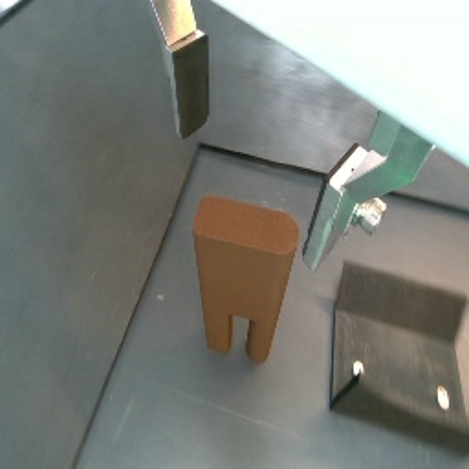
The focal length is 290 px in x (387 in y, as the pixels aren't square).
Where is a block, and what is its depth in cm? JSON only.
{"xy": [244, 253], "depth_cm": 17.2}
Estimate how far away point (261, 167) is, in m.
0.406
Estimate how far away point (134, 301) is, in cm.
30.4
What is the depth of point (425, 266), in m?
0.335
